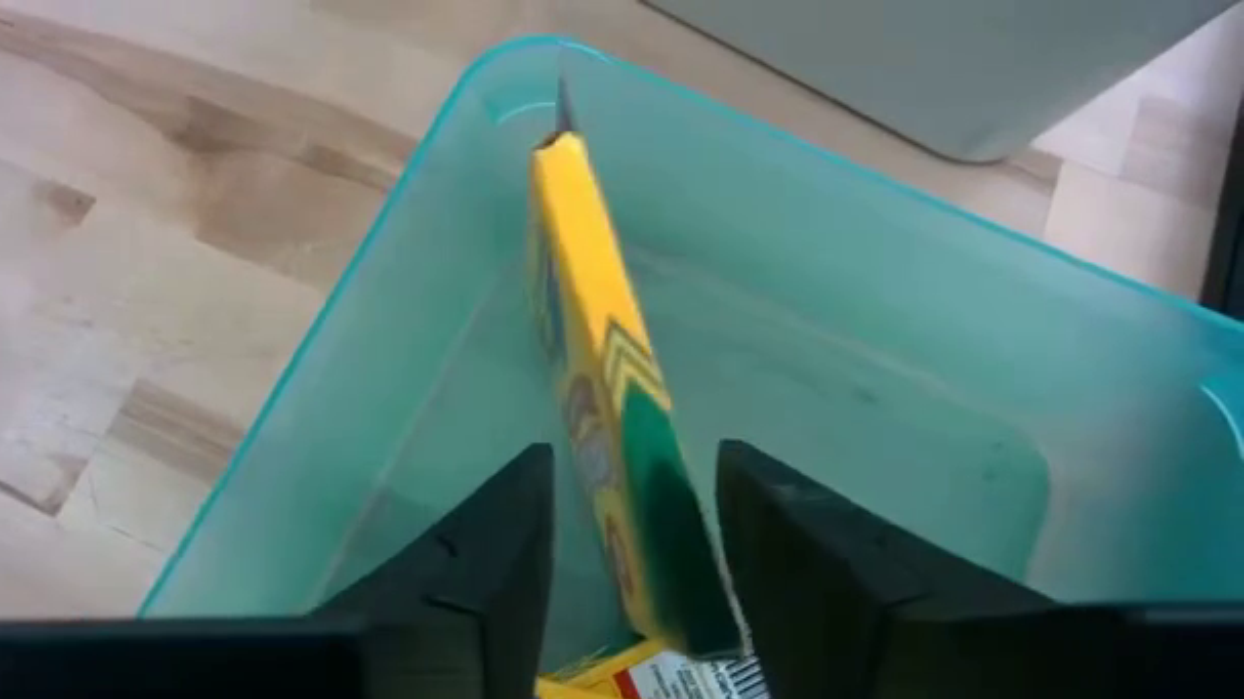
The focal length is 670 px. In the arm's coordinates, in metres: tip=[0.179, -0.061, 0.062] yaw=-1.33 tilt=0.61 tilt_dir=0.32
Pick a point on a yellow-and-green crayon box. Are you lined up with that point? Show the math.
Yellow-and-green crayon box: pixel (613, 396)
Where the gripper would land if lowered vertically: (649, 477)
Offset right in the image ≈ -0.006 m
Offset up in the image ≈ 0.013 m
Image right, in the arm's axes = (cos(yaw), sin(yaw)) = (cos(-1.33), sin(-1.33)) = (0.238, -0.971)
Image up, in the arm's axes = (-sin(yaw), cos(yaw)) = (0.971, 0.238)
Move = offset right · image right + offset up · image up = -0.006 · (0.238, -0.971) + 0.013 · (0.971, 0.238) = (0.011, 0.009) m
New position = tip + move = (0.179, -0.061) + (0.011, 0.009) = (0.190, -0.052) m
Distance to move = √(0.011² + 0.009²) = 0.014 m
Lined up (within 0.02 m)? 0.014 < 0.02, so yes
